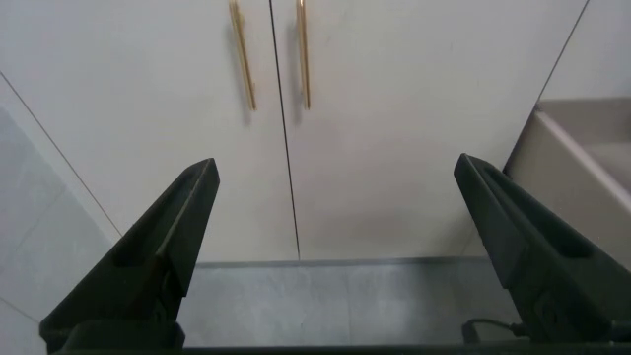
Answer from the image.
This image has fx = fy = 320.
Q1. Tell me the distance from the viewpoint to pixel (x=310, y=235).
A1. 27.6 inches

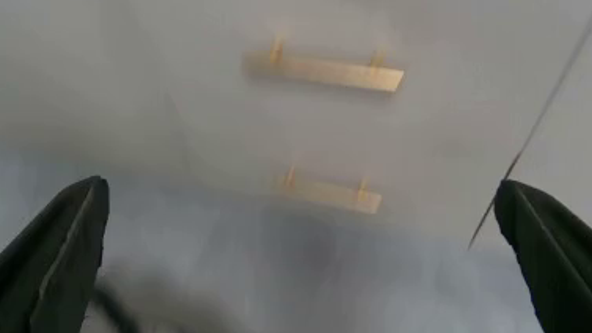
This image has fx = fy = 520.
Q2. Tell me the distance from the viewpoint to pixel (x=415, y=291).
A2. 30.3 inches

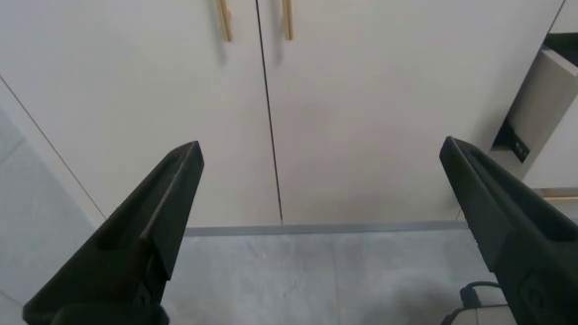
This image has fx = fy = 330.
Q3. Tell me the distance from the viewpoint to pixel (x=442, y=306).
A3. 26.4 inches

